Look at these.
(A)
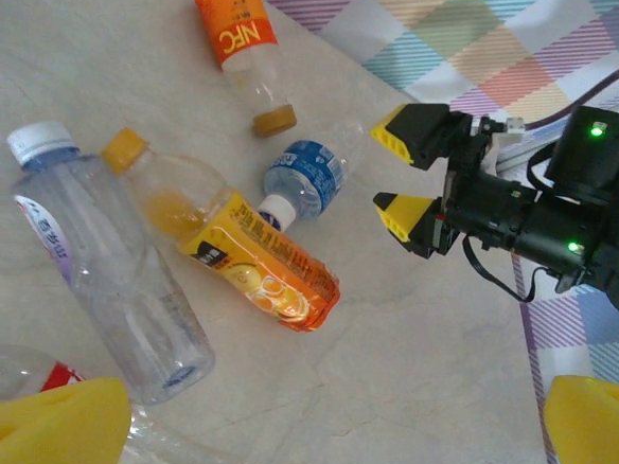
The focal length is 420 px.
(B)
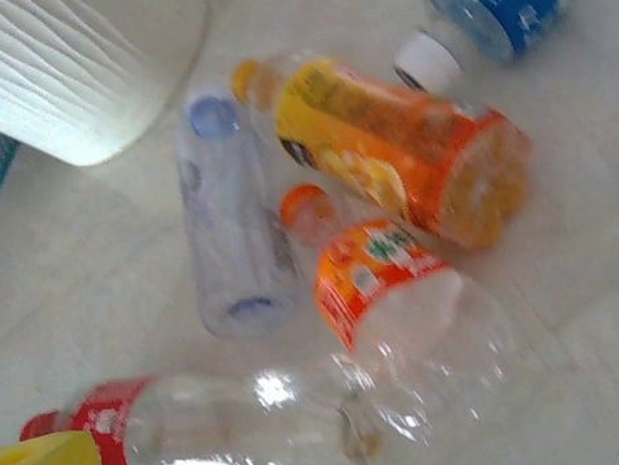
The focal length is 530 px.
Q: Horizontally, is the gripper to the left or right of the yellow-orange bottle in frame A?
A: right
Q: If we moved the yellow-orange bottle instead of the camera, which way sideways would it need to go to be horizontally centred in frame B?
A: left
